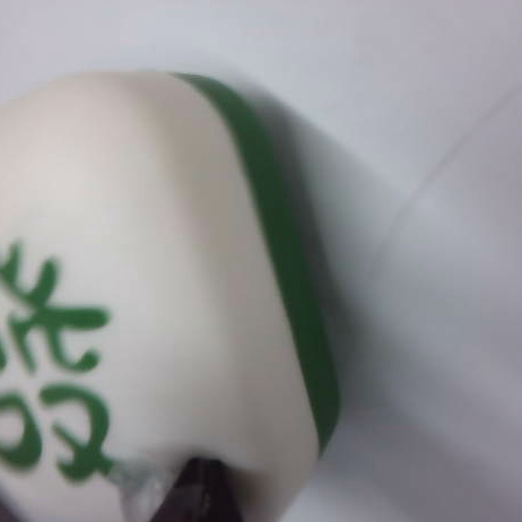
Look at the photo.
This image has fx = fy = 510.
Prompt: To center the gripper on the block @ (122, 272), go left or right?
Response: Left.

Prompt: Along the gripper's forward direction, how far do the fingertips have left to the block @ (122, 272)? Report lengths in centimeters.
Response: 1.7 centimeters.

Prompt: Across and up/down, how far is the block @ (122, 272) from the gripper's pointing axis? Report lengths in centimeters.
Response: Left by 1.5 centimeters, then up by 3.3 centimeters.

